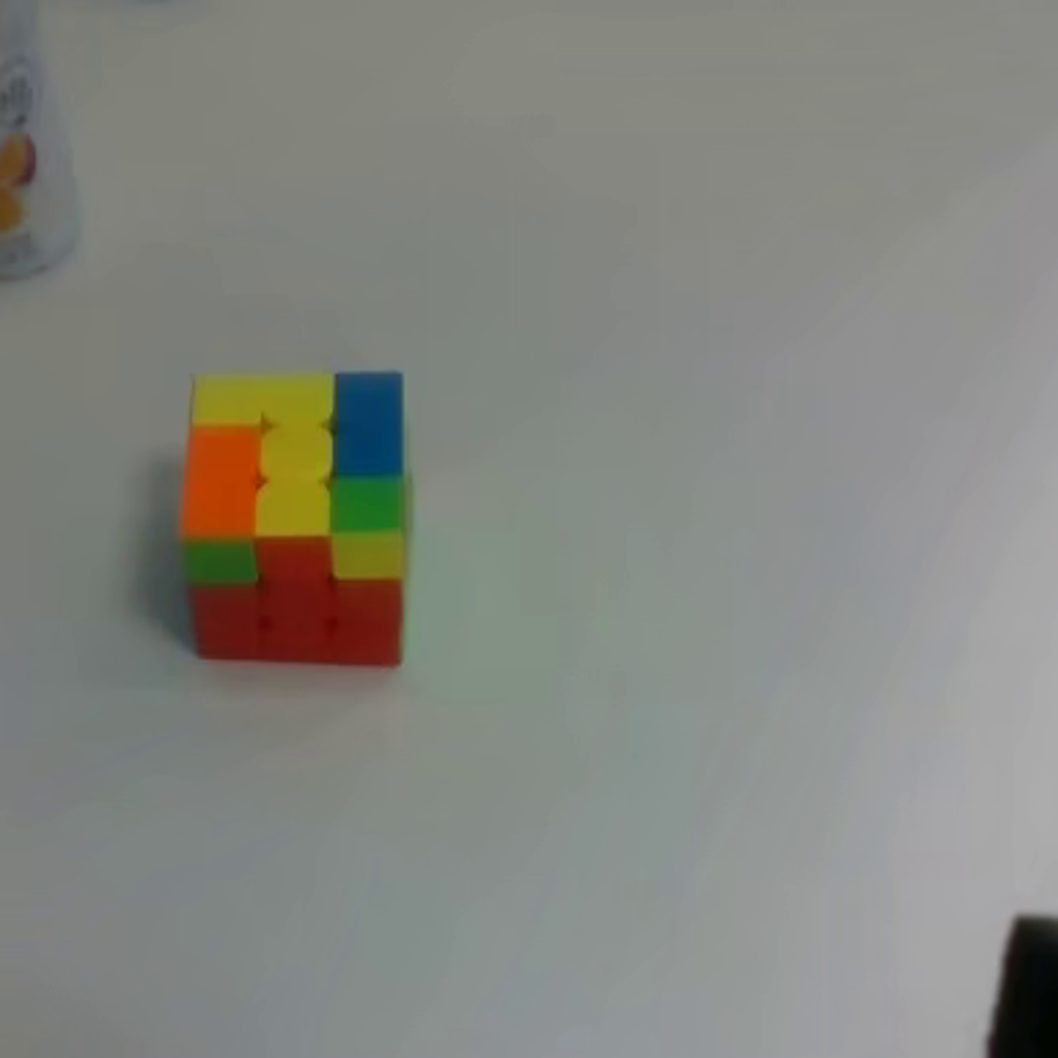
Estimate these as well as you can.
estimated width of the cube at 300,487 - 2.2 in
